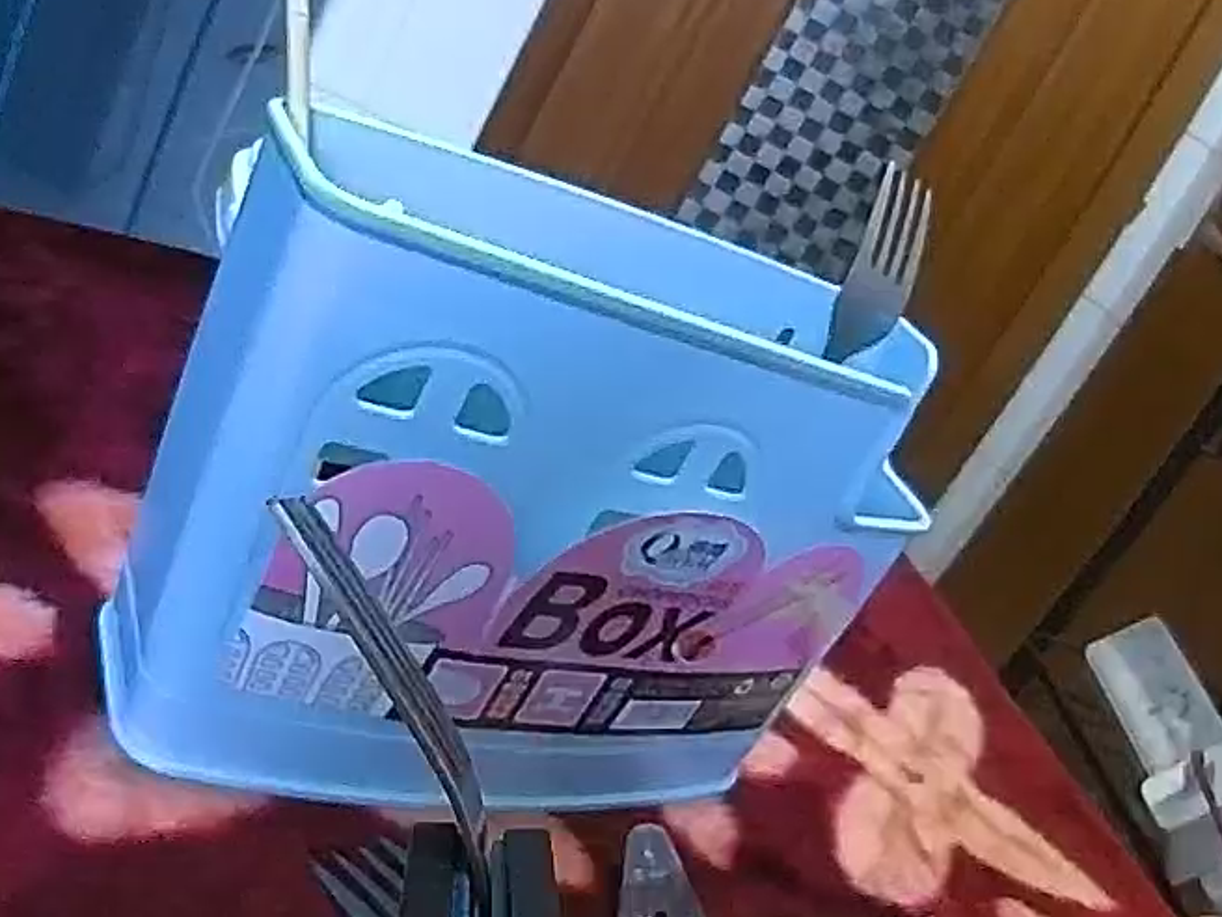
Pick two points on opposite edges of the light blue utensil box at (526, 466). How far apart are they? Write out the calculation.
True size: about 15.9 cm
Endpoints: (363, 801), (651, 213)
Apparent size = sqrt((651 - 363)^2 + (801 - 213)^2) = 655 px
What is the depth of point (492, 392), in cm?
21.5
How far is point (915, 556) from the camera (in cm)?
171.6
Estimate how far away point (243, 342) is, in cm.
21.1
